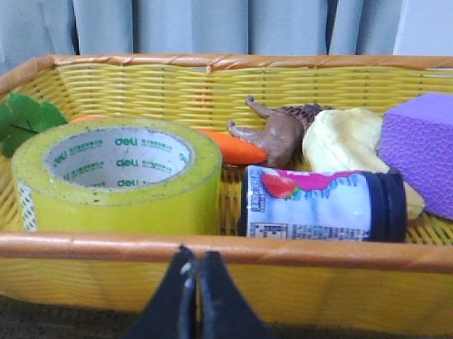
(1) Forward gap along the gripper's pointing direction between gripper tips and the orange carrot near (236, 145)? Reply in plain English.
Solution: The orange carrot near (236, 145): 19.8 centimeters.
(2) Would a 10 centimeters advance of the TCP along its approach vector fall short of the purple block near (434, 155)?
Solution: yes
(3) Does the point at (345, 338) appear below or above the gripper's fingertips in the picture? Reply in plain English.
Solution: The point at (345, 338) appears below the gripper's fingertips in the picture.
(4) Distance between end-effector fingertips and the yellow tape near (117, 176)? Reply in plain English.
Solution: It measures 18.1 centimeters.
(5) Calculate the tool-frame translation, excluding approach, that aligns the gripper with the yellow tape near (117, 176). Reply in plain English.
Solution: Shift 4.9 centimeters left and 3.9 centimeters down.
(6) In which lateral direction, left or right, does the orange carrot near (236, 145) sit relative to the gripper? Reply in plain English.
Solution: From what I can see, right.
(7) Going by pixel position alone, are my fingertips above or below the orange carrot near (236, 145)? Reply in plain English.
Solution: The fingertips appear below the orange carrot near (236, 145) in the photo.
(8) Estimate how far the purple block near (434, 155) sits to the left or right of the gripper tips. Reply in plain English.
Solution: 14.4 centimeters right.
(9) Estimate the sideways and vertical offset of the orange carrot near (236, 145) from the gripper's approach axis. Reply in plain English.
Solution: Shift 3.1 centimeters right and 2.8 centimeters down.
